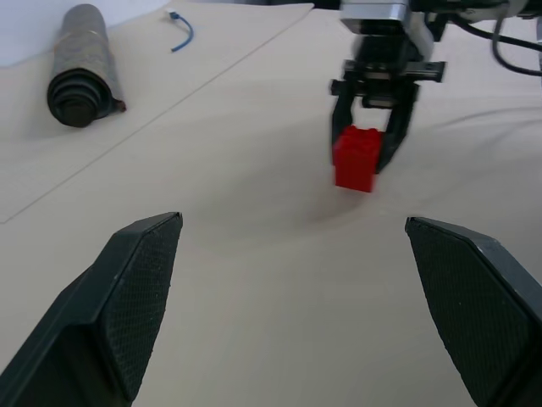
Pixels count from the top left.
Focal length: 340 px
How far from the camera would you say the point at x=483, y=326 is?
6.7 cm
depth from camera for the point at x=490, y=145
30.4 cm
How much farther off is the point at x=345, y=92 than the point at x=140, y=326?
20.9 cm
I wonder if the point at x=118, y=291 is further away from the camera than the point at x=378, y=87. Return a boolean.
false
Report the depth value at the point at x=472, y=318.
7.0 cm
How far is the point at x=483, y=326 from the point at x=118, y=291?
7.2 cm
